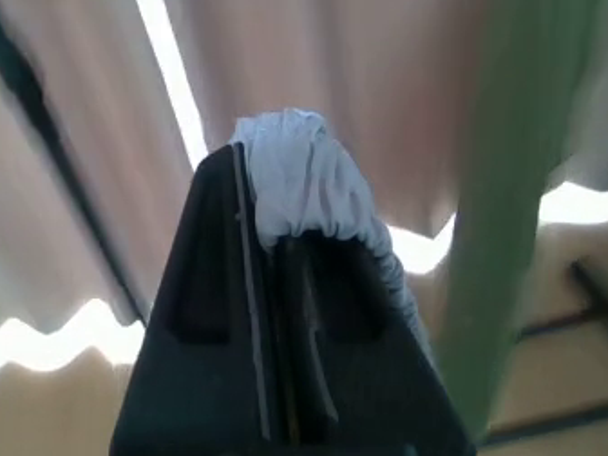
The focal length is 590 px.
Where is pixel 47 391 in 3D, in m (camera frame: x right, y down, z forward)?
(-0.483, 0.311, 1.075)

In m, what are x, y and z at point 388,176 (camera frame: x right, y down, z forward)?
(0.130, -0.084, 0.962)

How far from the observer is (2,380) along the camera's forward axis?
109.6cm

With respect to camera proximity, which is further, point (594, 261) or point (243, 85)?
point (594, 261)

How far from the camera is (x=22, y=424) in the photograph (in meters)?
1.038

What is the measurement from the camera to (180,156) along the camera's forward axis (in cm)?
82.0

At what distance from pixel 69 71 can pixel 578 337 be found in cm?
90.0

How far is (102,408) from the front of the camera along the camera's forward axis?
104.7cm

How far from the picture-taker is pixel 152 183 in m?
0.833

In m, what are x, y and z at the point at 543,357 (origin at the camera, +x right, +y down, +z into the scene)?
(0.382, 0.207, 1.039)

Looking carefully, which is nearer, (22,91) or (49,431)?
(22,91)

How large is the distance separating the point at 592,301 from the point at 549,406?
20.2cm

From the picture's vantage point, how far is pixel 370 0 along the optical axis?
72.1 centimetres

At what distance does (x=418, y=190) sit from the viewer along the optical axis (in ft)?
3.293

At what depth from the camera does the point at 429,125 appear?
90.1cm

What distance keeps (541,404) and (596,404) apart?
0.077m

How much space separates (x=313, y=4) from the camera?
698mm

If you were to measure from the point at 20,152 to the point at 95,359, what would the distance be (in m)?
0.508

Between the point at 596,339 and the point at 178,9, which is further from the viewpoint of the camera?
the point at 596,339

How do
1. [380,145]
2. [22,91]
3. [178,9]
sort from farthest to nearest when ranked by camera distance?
[380,145] > [178,9] > [22,91]

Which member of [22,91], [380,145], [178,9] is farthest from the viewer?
[380,145]

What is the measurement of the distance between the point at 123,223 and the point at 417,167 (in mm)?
468

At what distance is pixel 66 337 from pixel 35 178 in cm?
41.3
